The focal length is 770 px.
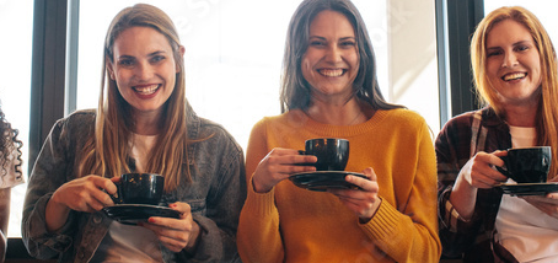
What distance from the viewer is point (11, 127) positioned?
1.90m

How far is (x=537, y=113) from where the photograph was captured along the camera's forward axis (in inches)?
75.0

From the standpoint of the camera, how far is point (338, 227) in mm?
1700

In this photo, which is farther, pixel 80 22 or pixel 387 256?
pixel 80 22

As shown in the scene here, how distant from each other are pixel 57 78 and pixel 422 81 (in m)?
1.17

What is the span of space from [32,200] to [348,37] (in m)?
0.82

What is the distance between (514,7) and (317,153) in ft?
2.38

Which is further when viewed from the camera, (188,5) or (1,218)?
(188,5)

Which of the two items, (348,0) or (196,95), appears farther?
(196,95)

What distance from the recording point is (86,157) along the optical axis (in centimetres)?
174

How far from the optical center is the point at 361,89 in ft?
6.21

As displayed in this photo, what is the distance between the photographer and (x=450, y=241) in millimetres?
1774

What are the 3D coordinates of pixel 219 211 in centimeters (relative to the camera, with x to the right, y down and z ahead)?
(-14, 19, 179)

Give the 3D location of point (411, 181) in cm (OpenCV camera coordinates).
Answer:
(30, 11, 175)

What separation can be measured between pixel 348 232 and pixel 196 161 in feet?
1.26

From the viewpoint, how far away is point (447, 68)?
2461mm

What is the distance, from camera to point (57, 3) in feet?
7.96

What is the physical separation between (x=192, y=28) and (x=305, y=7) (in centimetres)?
88

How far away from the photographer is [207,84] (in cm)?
264

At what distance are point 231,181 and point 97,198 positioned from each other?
373 millimetres

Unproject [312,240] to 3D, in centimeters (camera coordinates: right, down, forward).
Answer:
(7, 24, 169)
